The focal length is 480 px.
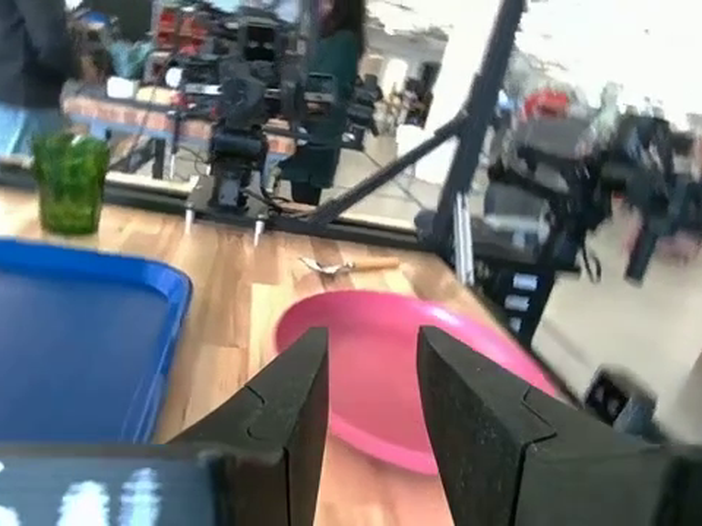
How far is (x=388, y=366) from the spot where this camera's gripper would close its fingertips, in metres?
0.363

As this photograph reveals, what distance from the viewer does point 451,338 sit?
0.327ft

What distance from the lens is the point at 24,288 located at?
44.0 centimetres

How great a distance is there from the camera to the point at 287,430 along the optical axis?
0.199 ft

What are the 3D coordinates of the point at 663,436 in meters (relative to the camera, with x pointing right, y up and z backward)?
(0.268, -0.149, -0.411)

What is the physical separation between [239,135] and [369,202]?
0.747 feet

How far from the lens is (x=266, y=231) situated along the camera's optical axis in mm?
755

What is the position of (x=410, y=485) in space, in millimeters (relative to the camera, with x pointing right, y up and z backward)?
(41, -155, -327)

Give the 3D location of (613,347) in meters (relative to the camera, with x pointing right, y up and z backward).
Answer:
(1.636, -0.526, -2.989)

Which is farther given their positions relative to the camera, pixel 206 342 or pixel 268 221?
pixel 268 221

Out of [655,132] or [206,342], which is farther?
[655,132]

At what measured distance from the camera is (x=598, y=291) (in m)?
3.973

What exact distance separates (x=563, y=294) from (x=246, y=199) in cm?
343.7

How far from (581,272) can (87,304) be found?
830mm

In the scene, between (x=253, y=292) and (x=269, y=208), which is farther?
(x=269, y=208)

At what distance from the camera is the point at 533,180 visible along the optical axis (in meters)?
0.922

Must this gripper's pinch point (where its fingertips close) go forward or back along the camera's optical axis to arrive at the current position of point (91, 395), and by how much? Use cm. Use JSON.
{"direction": "forward", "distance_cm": 22.4}

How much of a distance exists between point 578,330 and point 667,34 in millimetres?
1802

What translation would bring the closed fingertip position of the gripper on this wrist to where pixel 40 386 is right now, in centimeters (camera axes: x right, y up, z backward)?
(-23.0, -6.9, -21.9)

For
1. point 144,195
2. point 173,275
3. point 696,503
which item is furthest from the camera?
point 144,195

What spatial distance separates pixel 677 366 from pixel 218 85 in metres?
3.371

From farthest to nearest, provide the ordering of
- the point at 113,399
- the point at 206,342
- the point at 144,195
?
the point at 144,195 > the point at 206,342 > the point at 113,399

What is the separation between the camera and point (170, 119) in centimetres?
168.8

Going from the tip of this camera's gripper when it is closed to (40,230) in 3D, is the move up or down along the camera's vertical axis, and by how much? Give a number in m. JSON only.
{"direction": "up", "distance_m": 0.061}

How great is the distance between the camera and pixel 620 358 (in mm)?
2859

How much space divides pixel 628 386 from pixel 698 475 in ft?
1.481

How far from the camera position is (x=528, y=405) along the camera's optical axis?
0.069 meters
